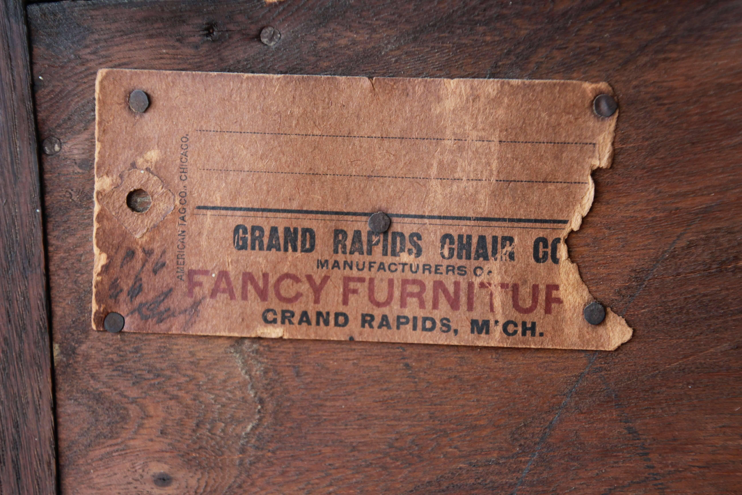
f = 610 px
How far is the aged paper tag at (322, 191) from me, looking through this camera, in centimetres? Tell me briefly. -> The z-distance from the camera to the aged paper tag at (322, 191) is 14.0 centimetres.
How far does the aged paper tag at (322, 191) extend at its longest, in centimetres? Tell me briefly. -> The physical length of the aged paper tag at (322, 191) comes to roughly 11.2 centimetres.
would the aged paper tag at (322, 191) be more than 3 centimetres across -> yes
